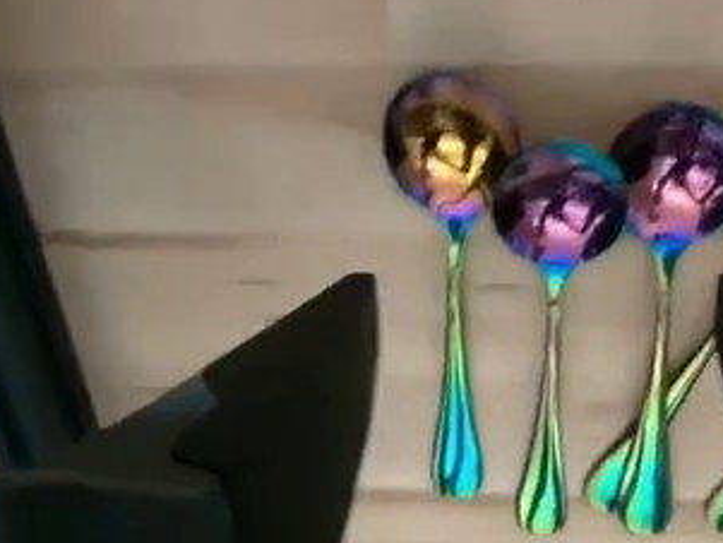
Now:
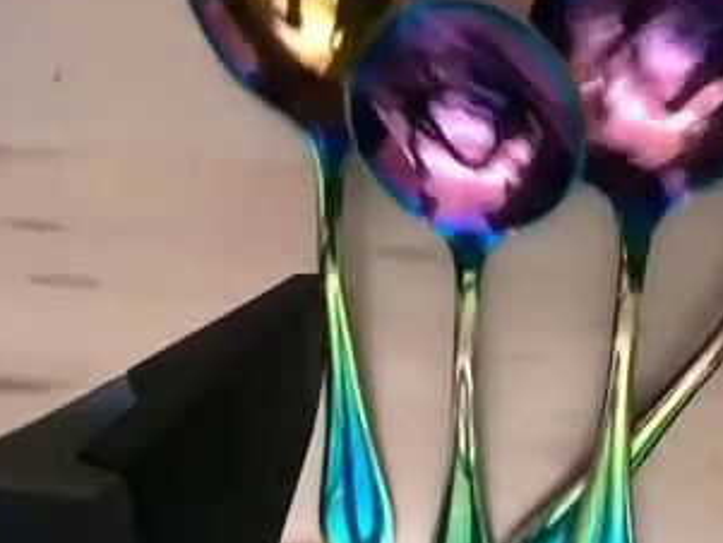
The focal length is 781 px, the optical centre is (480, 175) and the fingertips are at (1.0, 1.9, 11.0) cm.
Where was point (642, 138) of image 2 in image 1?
[679, 212]
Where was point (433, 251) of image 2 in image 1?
[526, 282]
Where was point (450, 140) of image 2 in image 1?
[567, 216]
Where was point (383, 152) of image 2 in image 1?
[516, 226]
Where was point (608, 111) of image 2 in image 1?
[661, 200]
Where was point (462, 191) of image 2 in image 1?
[560, 244]
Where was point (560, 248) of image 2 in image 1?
[616, 273]
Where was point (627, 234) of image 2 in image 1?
[665, 263]
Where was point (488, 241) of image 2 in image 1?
[569, 272]
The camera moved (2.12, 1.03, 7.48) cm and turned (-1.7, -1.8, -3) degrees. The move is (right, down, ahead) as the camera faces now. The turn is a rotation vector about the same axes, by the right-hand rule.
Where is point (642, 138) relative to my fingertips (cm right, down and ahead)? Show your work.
In image 1: (679, 212)
Lens distortion: small
Corrected for the turn = (679, 212) rotated by (1.7, 1.8, 3) degrees = (703, 200)
Shift in y = 200 - 138 = 62 px
Pixels from centre = 200 - 175 = 25 px
Depth = (focal length × move down - pixels from centre × move ahead) / shift = (781 × 1.03 - 25 × 7.48) / 62 = (804.43 - 187) / 62 = 617.43 / 62 = 10.0 cm
Right of the camera = (x - centre x) × depth / focal length = (642 - 480) × 10.0 / 781 = 2.1 cm
Down from the camera = (y - centre y) × depth / focal length = (138 - 175) × 10.0 / 781 = -0.5 cm
Offset = (right, down, depth) - fingertips = (2.1, -0.5, 10.0) - (1.0, 1.9, 11.0) = (1.1, -2.4, -1.0) cm
Between the fingers? no
